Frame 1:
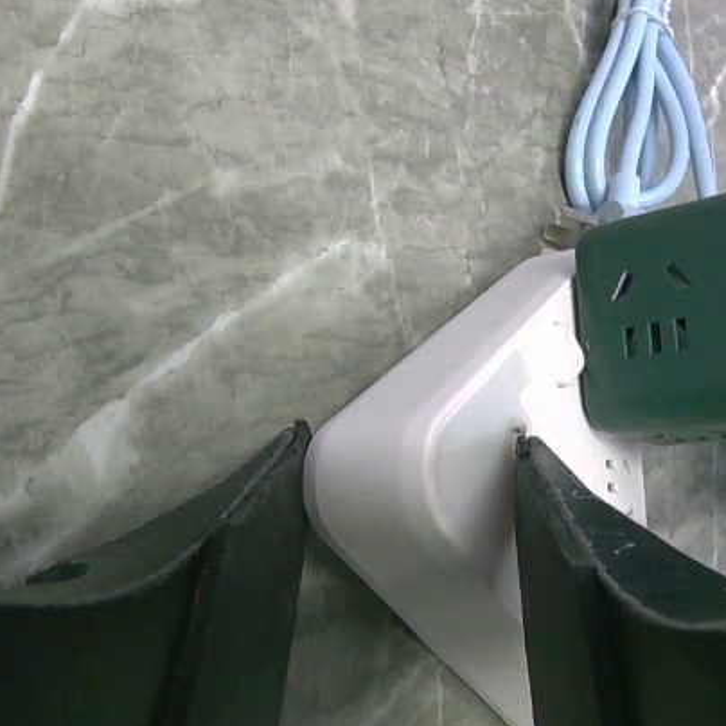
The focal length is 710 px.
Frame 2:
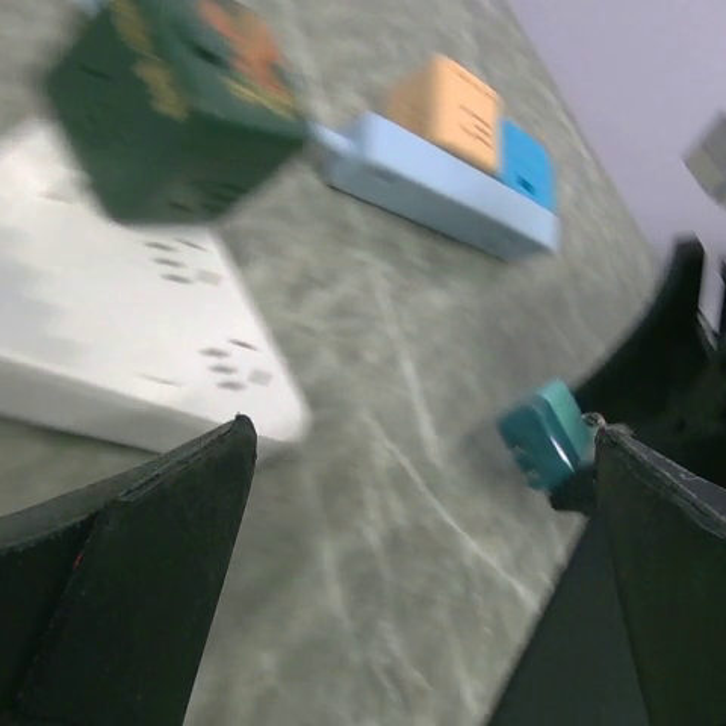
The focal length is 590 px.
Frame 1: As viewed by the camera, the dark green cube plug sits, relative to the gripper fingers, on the right.
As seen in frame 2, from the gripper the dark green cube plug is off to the left.
